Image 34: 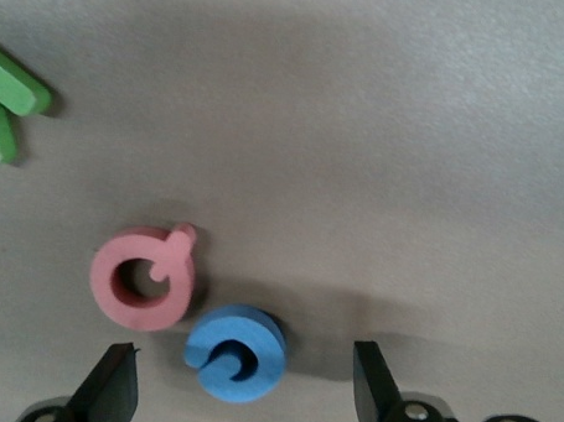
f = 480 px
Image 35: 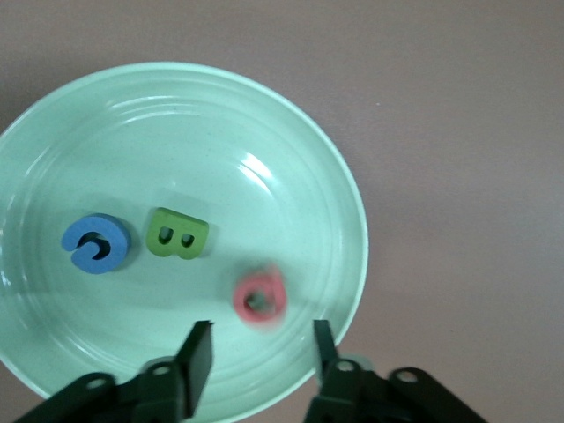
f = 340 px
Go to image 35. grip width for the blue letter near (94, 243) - 3.1 cm
